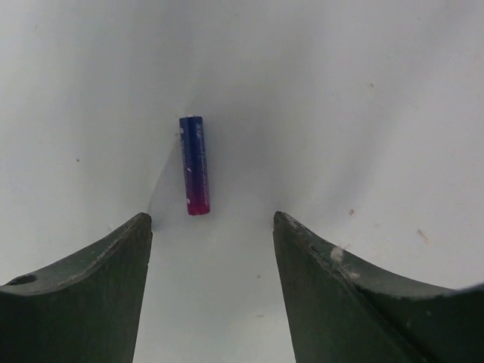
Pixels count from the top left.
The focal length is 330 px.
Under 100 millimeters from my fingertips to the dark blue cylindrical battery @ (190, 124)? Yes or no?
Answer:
yes
